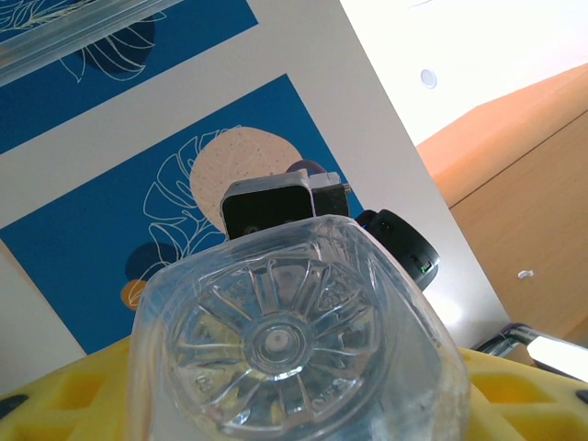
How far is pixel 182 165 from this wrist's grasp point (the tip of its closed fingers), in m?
0.659

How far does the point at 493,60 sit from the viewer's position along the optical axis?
54.14 inches

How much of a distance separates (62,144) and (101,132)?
6.9cm

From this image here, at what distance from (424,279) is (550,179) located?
3.676ft

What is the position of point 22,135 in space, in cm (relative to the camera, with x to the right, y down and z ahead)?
(-48.0, -14.9, 63.1)

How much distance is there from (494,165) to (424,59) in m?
0.479

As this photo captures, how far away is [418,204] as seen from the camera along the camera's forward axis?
0.825m

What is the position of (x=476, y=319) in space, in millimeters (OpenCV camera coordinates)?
(442, 241, 872)

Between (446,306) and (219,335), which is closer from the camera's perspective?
(219,335)

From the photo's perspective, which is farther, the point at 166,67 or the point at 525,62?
the point at 525,62

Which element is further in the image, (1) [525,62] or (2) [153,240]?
(1) [525,62]

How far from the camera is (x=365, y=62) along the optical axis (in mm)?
787

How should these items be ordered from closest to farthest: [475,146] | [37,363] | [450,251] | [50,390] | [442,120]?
[50,390], [37,363], [450,251], [475,146], [442,120]

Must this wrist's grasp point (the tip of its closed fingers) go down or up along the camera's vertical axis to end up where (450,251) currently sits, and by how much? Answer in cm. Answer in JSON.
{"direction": "down", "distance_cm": 3.9}

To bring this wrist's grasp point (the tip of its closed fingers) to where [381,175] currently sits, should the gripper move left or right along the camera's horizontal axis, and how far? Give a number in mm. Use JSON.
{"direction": "right", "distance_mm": 192}

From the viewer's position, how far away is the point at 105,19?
638 millimetres

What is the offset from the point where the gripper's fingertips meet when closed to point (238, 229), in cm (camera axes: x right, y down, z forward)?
(-2.8, -3.1, 7.4)

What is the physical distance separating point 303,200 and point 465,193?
40.58 inches

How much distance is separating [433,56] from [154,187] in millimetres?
1120

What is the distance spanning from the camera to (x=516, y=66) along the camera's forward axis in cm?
140.5

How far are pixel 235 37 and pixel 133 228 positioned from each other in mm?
424

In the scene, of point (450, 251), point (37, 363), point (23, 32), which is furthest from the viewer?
point (450, 251)

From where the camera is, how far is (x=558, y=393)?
6.2 cm

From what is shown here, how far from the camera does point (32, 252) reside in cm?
63.8

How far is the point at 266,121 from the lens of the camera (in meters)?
0.736

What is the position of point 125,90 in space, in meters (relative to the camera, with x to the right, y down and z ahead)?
(-0.316, -0.242, 0.670)

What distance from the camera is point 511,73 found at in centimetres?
140.1
